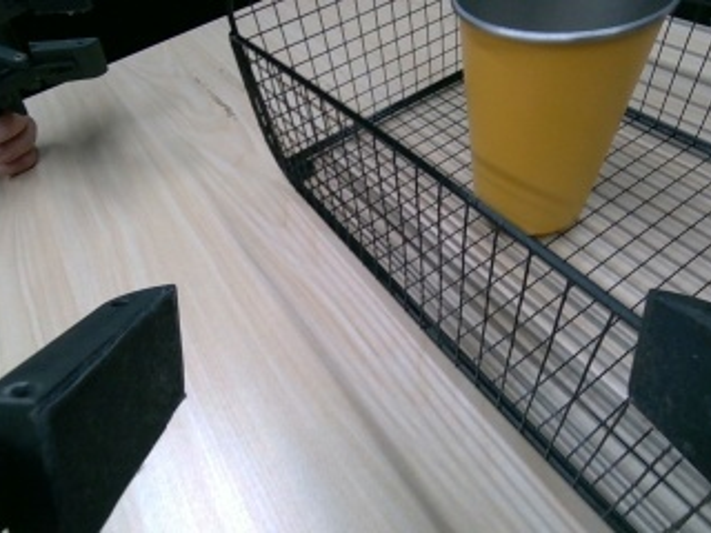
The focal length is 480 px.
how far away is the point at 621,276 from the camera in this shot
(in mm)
Approximately 239 mm

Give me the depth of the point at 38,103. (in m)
Approximately 0.468 m

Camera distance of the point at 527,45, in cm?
Approximately 17.0 cm

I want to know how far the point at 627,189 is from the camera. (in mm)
Approximately 275 mm

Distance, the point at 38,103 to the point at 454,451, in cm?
Approximately 49.9 cm

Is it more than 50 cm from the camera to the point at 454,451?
No

